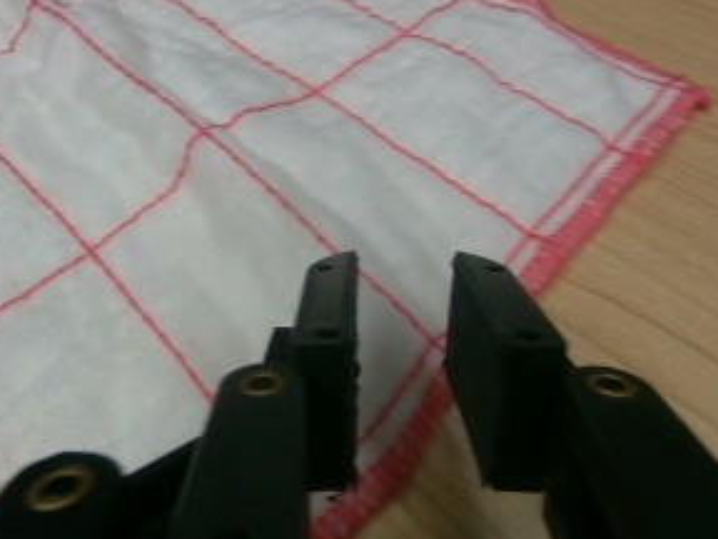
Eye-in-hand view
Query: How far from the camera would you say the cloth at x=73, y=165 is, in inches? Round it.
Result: 6 inches.
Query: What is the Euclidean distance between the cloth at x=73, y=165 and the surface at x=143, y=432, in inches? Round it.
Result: 3 inches.
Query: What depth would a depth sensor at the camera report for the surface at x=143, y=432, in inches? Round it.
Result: 5 inches.
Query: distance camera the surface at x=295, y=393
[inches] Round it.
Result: 3 inches.
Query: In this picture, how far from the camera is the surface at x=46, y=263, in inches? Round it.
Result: 5 inches.
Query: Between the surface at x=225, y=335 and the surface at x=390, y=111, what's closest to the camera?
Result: The surface at x=225, y=335.
